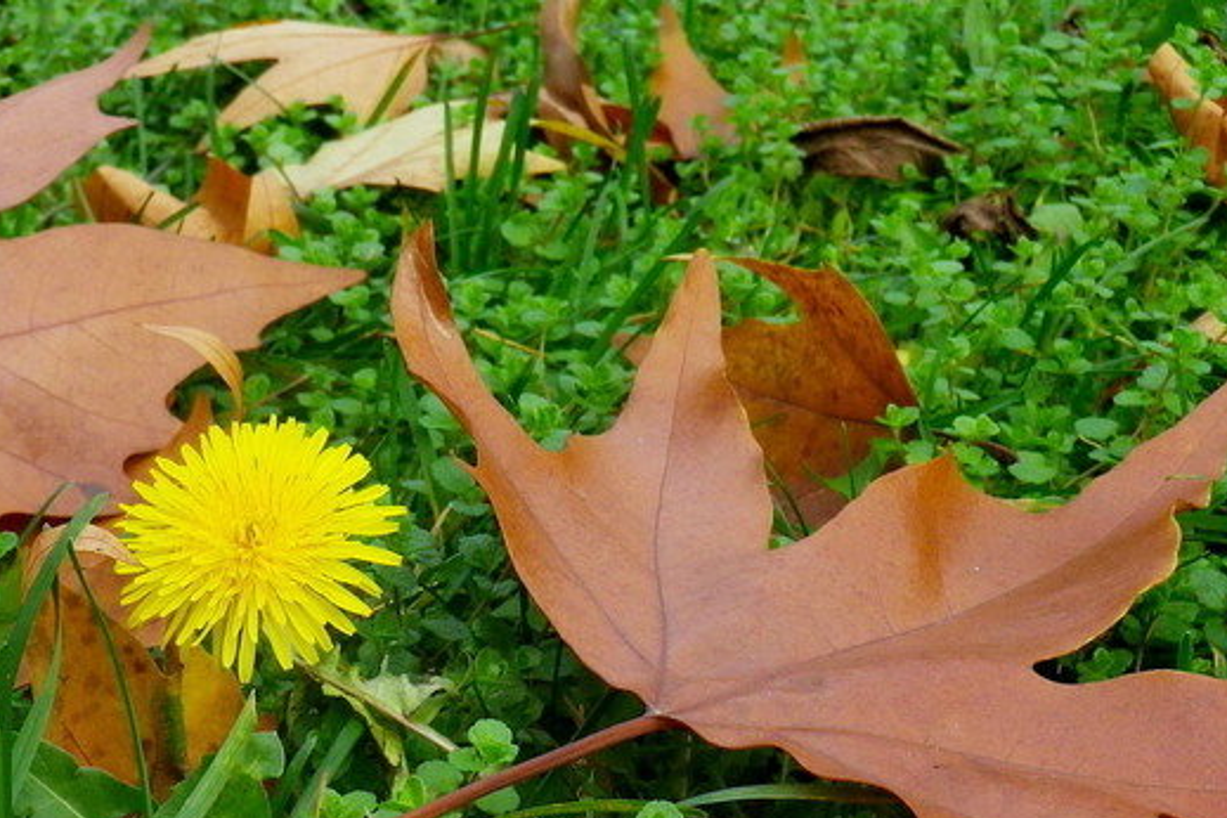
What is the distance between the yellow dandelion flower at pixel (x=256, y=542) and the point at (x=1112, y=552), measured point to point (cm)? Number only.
10.9
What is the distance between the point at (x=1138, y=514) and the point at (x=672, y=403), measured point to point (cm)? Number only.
6.4
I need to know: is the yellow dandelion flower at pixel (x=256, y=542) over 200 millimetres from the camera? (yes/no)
Yes
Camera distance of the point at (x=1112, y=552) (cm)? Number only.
37.9
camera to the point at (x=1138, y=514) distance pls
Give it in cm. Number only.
38.0
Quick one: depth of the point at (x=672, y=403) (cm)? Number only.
40.5
